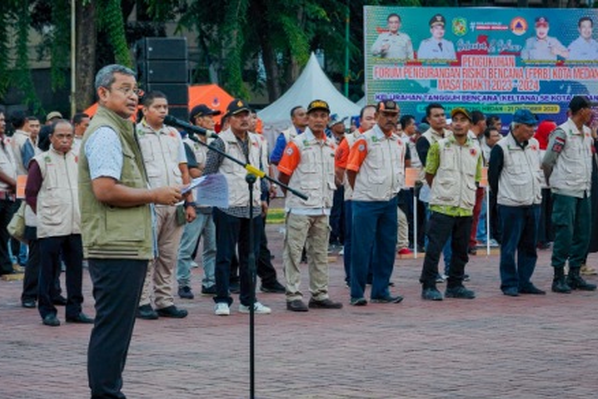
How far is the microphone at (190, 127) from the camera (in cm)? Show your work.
Edges: (164, 118), (216, 137)
Real size parallel to the image plane ≈ 32.9 cm
Size in pixels = √((216 − 164)² + (137 − 118)²) = 55 px
Focal length ≈ 1400 px
Distance = focal length × real size / size in pixels = 1400 × 32.9 / 55 = 837.5 cm
